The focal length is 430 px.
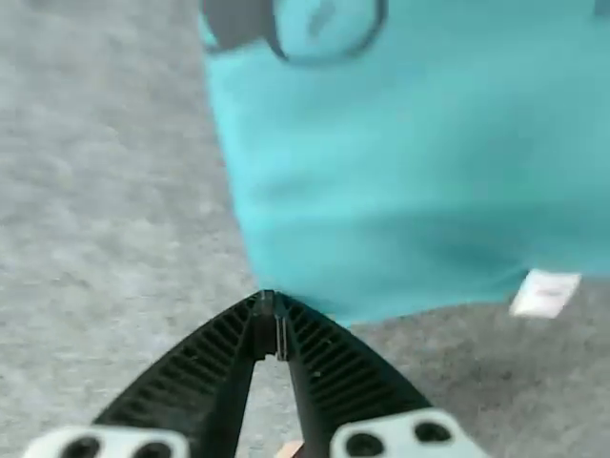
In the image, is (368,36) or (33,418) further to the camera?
(33,418)

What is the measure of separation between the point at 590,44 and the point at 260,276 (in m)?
0.12

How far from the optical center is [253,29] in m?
0.12

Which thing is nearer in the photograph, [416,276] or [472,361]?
[416,276]

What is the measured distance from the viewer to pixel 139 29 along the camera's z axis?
0.12 meters

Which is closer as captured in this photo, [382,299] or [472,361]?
[382,299]

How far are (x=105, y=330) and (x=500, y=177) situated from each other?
15.4cm

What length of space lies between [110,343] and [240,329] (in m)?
0.09

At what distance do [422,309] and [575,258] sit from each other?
0.05 m

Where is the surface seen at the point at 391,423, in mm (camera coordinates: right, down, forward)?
(17, 34, 75)

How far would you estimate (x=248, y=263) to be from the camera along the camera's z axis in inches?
6.25

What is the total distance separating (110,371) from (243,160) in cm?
11.3

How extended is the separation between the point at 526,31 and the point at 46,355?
20.5 cm

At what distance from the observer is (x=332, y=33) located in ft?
0.39

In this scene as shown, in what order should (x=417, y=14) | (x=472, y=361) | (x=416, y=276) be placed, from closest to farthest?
(x=417, y=14) → (x=416, y=276) → (x=472, y=361)

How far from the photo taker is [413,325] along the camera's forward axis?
0.18 m

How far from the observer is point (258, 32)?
0.397ft

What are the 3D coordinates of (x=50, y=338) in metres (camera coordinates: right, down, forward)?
(-0.097, 0.046, 0.174)

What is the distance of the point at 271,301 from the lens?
126mm

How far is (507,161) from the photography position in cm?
13.2

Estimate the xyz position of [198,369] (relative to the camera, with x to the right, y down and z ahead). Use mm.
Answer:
(-21, 31, 94)

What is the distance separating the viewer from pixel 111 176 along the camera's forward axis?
142mm

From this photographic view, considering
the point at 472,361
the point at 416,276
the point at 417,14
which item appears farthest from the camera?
the point at 472,361
